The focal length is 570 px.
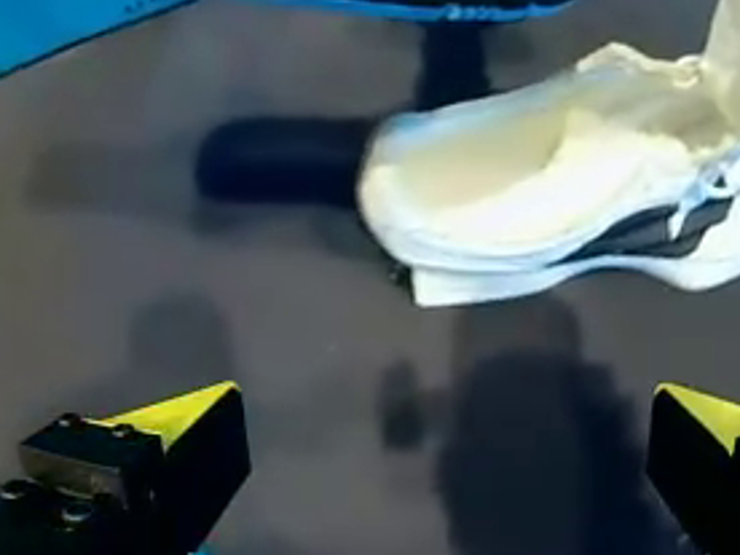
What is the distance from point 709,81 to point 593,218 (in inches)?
3.37

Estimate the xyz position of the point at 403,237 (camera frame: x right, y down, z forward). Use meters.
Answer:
(0.015, -0.018, 0.253)

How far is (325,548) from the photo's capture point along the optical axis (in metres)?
0.310

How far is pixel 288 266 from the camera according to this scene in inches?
13.77

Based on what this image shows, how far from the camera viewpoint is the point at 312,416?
12.89 inches

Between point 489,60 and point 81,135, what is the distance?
33.2 cm

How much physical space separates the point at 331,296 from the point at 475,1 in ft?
0.787

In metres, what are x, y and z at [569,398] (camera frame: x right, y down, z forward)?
(0.107, 0.069, 0.294)

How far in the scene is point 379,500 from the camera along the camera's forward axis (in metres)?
0.309

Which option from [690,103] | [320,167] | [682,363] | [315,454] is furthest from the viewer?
[320,167]

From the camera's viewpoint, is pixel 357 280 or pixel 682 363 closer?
pixel 682 363

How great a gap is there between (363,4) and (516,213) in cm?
14.9

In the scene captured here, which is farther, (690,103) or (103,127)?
(103,127)

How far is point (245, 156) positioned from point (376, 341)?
154 millimetres

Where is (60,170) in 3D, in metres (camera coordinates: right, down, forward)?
(-0.262, -0.077, 0.420)

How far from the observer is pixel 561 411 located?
0.963 feet

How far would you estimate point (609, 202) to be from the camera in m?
0.211

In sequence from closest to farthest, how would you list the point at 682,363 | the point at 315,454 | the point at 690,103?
the point at 690,103 < the point at 682,363 < the point at 315,454

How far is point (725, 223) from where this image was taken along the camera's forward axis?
0.790 ft

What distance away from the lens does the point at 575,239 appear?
23.1cm

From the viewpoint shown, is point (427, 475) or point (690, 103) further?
point (427, 475)

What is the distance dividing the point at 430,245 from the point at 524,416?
0.119 m

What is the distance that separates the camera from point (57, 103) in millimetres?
440
